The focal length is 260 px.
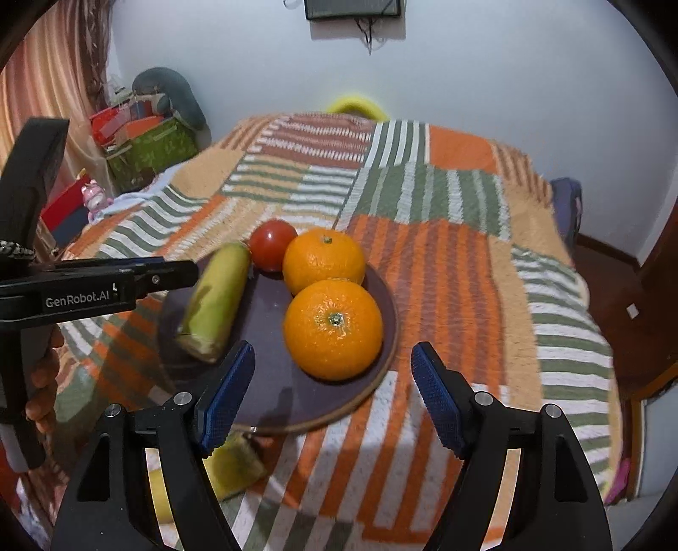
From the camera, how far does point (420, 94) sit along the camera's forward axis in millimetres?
884

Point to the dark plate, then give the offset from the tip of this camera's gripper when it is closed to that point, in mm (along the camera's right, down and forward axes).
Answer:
(276, 384), offset (-39, 34, 37)

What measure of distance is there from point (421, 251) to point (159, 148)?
149.6cm

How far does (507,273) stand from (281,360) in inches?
9.28

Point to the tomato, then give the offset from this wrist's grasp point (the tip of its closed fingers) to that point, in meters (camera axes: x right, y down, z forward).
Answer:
[271,245], offset (-0.053, -0.067, 0.092)

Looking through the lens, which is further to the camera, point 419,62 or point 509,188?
point 419,62

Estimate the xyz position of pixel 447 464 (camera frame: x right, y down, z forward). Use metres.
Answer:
(0.075, 0.119, 0.127)

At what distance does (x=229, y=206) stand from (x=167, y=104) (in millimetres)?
1348

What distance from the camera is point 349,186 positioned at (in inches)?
13.78

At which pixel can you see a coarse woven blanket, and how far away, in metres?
(458, 271), 0.233 metres

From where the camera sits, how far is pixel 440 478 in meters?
0.122

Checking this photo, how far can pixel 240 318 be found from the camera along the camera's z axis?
0.209m

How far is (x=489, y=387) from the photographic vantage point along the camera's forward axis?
15.5 cm

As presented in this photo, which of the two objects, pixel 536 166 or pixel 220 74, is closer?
pixel 536 166

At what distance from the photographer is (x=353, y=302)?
155 millimetres

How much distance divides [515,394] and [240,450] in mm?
192

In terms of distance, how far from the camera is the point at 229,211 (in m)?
0.333

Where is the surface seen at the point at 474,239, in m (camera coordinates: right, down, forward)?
(0.159, -0.046, 0.258)

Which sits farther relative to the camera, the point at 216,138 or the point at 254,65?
the point at 216,138

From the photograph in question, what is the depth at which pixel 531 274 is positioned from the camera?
227 mm
